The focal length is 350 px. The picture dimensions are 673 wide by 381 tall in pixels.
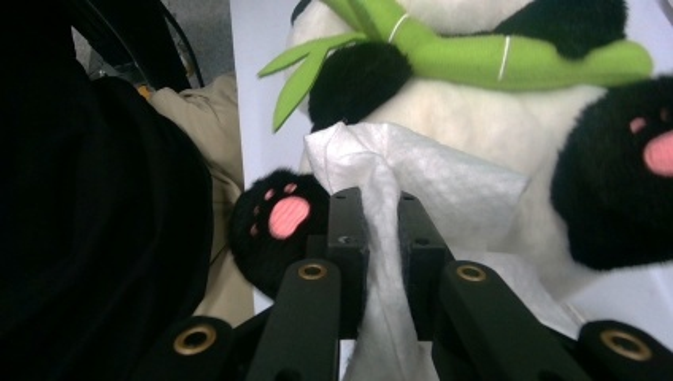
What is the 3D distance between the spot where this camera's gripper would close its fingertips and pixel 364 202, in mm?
13

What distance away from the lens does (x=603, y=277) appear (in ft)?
0.60

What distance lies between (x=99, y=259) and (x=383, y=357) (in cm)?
27.7

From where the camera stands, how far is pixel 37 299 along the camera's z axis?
9.99 inches

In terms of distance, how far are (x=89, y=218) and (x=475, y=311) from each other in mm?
309

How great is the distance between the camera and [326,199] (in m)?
0.11

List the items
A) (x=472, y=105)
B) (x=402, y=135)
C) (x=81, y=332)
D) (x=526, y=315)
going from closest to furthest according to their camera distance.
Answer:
(x=526, y=315) < (x=402, y=135) < (x=472, y=105) < (x=81, y=332)

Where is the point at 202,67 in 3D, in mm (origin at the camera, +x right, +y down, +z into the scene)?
(-489, -449, 1255)

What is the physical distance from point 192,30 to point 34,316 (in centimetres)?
134.6

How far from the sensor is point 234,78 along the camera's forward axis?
40.6cm

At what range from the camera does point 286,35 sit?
0.29 meters

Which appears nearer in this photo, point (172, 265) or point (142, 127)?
point (172, 265)

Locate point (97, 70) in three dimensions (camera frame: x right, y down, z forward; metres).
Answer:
(-0.897, -0.451, 1.286)

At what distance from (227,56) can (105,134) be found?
1.06 m

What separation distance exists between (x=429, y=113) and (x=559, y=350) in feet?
0.37

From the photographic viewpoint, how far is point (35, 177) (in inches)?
10.46

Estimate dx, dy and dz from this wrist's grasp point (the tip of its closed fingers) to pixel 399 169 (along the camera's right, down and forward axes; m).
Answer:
(0.013, -0.014, 0.005)

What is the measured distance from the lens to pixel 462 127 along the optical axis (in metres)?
0.14

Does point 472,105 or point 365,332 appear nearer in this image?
point 365,332

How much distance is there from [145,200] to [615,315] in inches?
13.30

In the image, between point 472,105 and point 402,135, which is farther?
point 472,105

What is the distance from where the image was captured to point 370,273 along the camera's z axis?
0.276 ft

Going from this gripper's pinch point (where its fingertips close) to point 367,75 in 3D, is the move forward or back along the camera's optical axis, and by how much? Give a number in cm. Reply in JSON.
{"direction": "forward", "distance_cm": 3.7}

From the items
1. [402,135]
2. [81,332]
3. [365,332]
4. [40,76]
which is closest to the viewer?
[365,332]

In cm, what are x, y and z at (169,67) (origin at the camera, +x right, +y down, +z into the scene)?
(-26.5, -19.5, 54.3)

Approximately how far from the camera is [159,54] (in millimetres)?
519

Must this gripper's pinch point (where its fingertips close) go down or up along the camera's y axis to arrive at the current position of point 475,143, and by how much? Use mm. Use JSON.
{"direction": "up", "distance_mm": 26}
